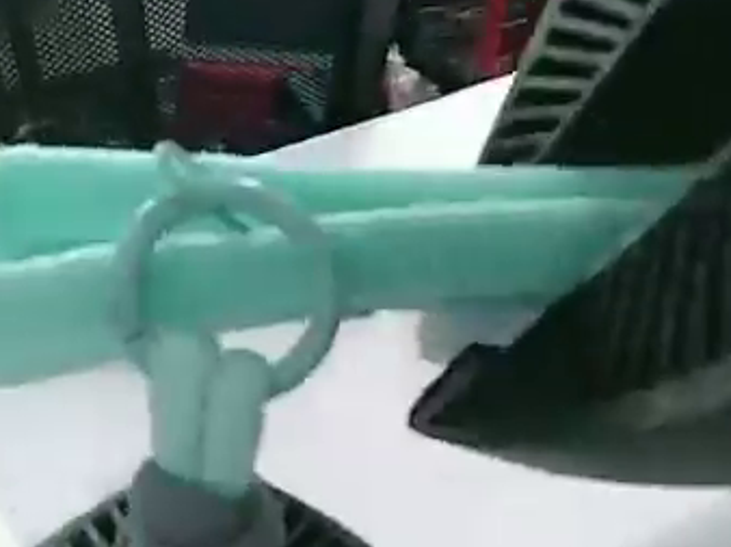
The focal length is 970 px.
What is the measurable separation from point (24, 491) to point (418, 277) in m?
0.288

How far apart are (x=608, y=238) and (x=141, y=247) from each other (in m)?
0.050

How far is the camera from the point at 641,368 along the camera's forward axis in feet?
0.307

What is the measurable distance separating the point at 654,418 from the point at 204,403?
0.144 ft

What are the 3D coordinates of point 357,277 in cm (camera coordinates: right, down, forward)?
(-0.1, 0.0, 10.4)

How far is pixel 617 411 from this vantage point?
0.096 metres

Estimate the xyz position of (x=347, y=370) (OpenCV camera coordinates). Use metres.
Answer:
(-0.007, 0.040, 0.401)

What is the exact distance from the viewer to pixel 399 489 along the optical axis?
0.350 metres

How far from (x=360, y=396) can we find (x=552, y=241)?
28.7 cm

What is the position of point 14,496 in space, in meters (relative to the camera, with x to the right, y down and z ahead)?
(-0.130, 0.083, 0.347)

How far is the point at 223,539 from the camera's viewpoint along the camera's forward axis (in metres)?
0.105

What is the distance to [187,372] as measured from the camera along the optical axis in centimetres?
9.9

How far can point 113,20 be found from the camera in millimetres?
579

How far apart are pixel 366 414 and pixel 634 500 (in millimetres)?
100

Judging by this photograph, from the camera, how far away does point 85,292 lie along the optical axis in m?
0.095

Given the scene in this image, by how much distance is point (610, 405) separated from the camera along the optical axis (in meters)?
0.096

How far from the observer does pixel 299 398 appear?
1.276 feet

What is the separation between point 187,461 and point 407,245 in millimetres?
34
